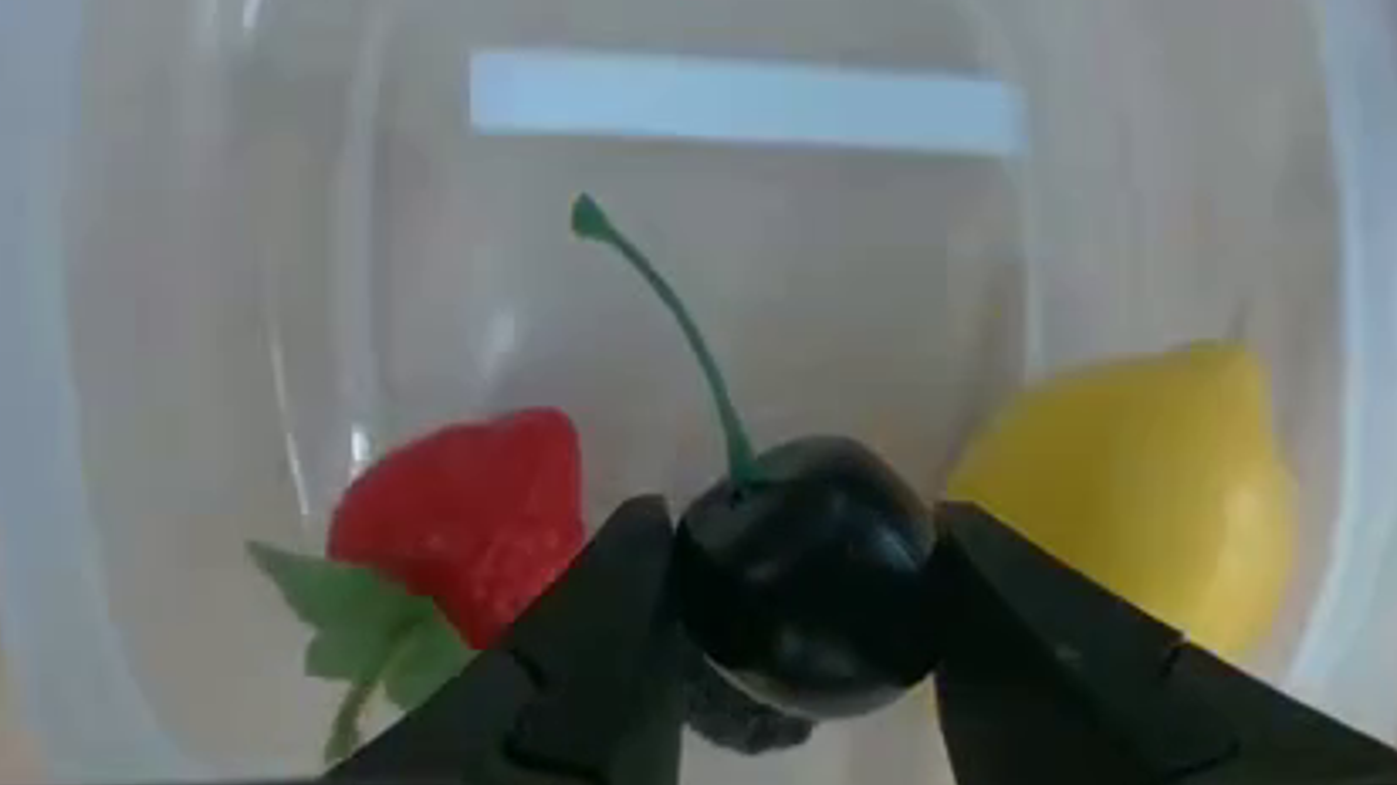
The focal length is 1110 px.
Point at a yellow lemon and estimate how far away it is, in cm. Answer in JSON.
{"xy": [1138, 519], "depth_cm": 13.2}
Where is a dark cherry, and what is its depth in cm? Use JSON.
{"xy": [799, 570], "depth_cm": 9.3}
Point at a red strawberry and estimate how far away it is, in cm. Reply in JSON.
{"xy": [461, 519], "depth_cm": 12.3}
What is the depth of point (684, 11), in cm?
17.0
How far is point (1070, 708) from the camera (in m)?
0.07
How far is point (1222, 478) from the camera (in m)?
0.13
